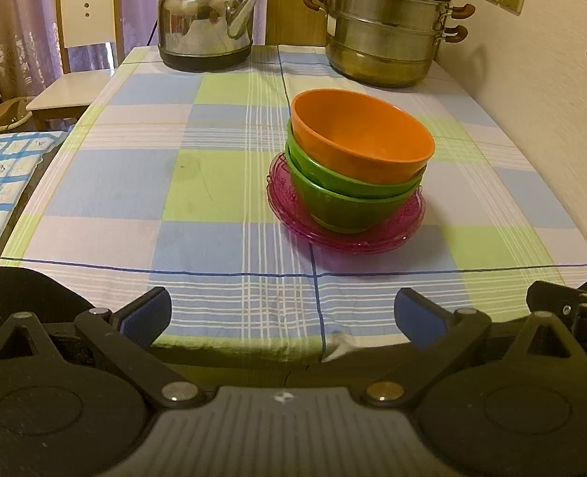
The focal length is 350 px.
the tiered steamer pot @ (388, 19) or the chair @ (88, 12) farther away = chair
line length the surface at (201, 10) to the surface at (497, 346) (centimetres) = 76.2
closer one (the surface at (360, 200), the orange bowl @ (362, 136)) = surface at (360, 200)
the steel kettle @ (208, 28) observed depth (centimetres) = 62.8
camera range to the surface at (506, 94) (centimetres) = 62.2
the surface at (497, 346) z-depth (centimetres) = 8.3
